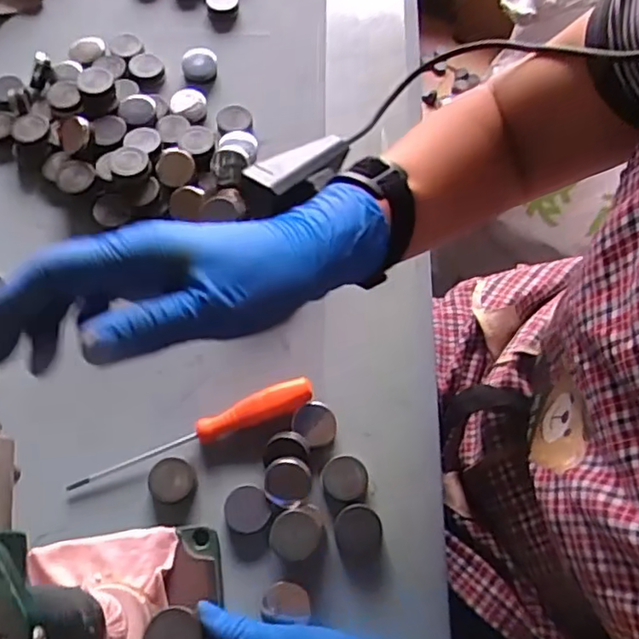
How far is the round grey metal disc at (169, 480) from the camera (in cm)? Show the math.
Opposite edges: (147, 480), (196, 480)
Physical span across the view ≈ 3.5 cm
Span in pixels = 196 - 147 = 49 px
Focal length ≈ 620 px
Depth = focal length × physical span / span in pixels = 620 × 3.5 / 49 = 44.3 cm
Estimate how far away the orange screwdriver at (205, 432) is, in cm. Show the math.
Opposite edges: (67, 486), (312, 398)
Physical span across the view ≈ 19.2 cm
Span in pixels = √((312 - 67)² + (486 - 398)²) = 260 px
Depth = focal length × physical span / span in pixels = 620 × 19.2 / 260 = 45.8 cm
